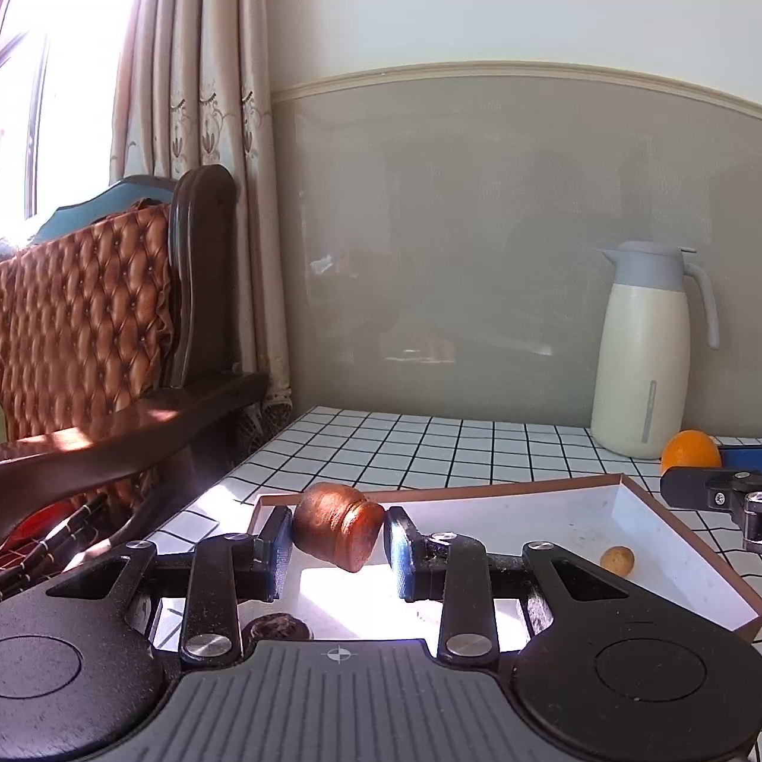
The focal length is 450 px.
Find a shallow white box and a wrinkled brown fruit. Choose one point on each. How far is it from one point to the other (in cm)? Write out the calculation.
Shallow white box: pixel (636, 505), depth ≈ 31.6 cm
Wrinkled brown fruit: pixel (338, 528), depth ≈ 13.7 cm
Gap across the image ≈ 26.2 cm
Depth gap = 31.6 - 13.7 = 17.9 cm
Distance = √(gap across the image² + depth gap²) = √(26.2² + 17.9²) = 31.7 cm
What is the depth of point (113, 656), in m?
0.053
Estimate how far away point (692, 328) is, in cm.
50.7
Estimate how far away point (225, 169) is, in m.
0.602
